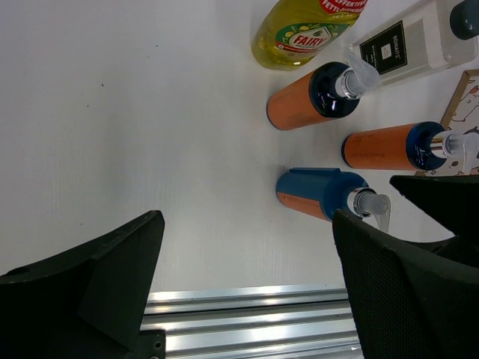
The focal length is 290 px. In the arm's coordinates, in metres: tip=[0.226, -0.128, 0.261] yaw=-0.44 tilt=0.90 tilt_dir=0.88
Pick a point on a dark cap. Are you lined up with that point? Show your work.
Dark cap: pixel (465, 14)
Where the gripper would land if it went straight down: (191, 193)
Offset right in the picture ≈ 0.233 m
Offset up in the picture ≈ 0.170 m
Picture right, in the arm's axes = (cos(yaw), sin(yaw)) = (cos(-0.44), sin(-0.44)) = (0.905, -0.426)
Picture up, in the arm's axes = (-sin(yaw), cos(yaw)) = (0.426, 0.905)
Move = offset right × picture right + offset up × picture up = 0.233 × (0.905, -0.426) + 0.170 × (0.426, 0.905) = (0.283, 0.055) m
Goal = tip + move = (0.226, -0.128) + (0.283, 0.055) = (0.509, -0.073) m
Length of the move = √(0.283² + 0.055²) = 0.288 m
Lined up (within 0.02 m)? 0.288 ≥ 0.02, so no
